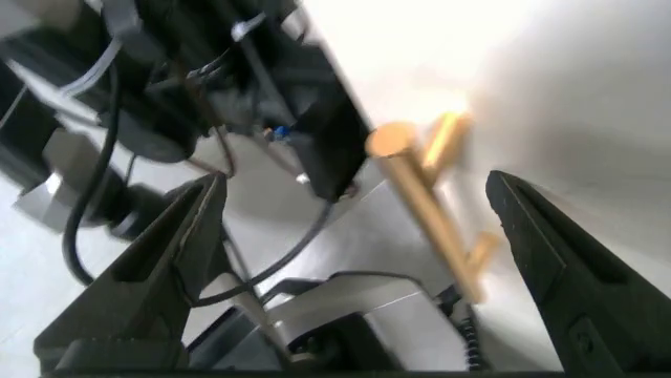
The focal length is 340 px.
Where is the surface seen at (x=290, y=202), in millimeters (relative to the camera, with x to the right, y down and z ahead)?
(-104, 37, 843)

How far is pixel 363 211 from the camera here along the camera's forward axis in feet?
3.079

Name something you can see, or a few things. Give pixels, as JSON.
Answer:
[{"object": "brass handle", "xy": [420, 200]}]

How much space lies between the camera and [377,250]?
0.862 metres

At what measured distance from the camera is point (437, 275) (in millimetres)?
767

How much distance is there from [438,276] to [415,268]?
0.183ft

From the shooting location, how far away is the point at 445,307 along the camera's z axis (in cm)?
54.7

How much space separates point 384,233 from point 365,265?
0.306ft

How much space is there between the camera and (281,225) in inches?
34.69

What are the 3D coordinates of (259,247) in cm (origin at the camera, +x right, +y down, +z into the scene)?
(-19.3, 15.7, 89.6)

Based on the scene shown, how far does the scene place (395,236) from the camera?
0.858 meters

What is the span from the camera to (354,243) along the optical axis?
903 millimetres

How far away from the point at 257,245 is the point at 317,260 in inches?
6.52

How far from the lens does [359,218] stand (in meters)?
0.933
